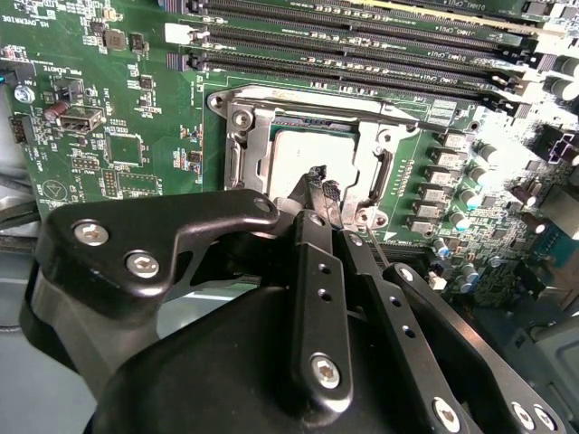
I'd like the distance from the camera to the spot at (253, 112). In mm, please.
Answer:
164 mm.
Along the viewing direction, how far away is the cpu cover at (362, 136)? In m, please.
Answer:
0.170 m.
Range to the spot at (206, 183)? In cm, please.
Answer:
19.0 cm.
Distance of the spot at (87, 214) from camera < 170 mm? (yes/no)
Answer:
Yes.
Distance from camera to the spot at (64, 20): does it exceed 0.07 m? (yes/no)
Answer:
Yes.
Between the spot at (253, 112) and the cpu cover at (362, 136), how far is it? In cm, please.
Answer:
5.2 cm.
